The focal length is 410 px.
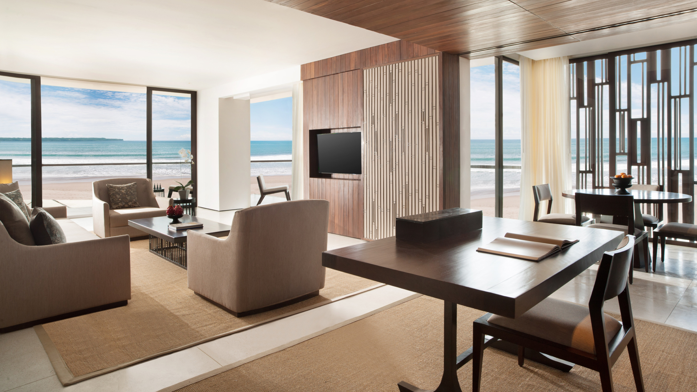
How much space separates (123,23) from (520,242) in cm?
439

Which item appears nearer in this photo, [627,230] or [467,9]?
[467,9]

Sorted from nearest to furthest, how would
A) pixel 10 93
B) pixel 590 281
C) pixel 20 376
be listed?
pixel 20 376, pixel 590 281, pixel 10 93

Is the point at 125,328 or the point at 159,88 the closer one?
the point at 125,328

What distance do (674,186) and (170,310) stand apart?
554 centimetres

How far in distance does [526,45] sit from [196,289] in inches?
143

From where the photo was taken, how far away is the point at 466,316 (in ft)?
8.91

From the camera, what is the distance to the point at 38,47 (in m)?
5.16

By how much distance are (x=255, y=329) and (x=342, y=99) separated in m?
3.69

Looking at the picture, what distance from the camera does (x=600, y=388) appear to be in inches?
73.5

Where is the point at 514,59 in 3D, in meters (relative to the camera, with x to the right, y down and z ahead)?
(2.19, -1.80, 5.35)

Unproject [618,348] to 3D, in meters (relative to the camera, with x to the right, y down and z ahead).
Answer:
(0.97, 0.55, 1.46)

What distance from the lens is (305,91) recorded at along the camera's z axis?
617cm

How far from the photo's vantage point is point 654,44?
15.8 ft

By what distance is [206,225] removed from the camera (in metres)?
4.24

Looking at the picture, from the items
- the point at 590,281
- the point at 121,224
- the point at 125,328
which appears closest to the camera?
the point at 125,328

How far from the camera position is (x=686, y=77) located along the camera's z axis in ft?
15.3

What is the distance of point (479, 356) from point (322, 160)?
4510 mm

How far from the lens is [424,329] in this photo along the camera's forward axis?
8.30ft

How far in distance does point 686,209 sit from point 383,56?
13.2ft

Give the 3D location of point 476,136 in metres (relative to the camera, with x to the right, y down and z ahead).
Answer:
(6.10, -2.84, 19.36)

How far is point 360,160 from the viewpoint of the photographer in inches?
211

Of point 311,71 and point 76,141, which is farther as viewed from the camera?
point 76,141
